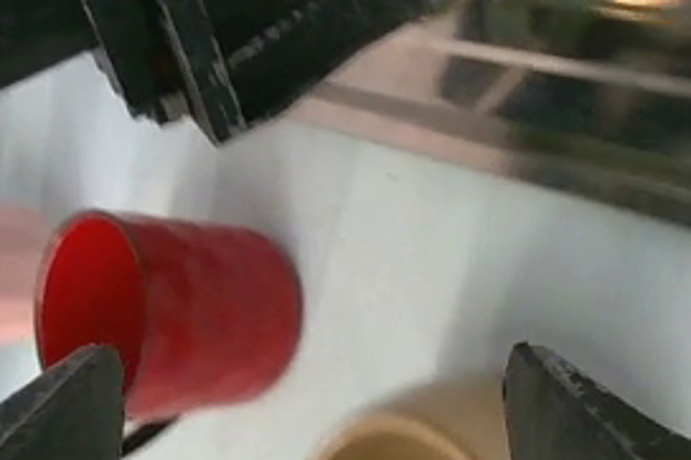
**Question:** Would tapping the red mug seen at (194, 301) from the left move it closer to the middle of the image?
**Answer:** yes

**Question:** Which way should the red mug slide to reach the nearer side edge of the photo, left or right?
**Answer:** left

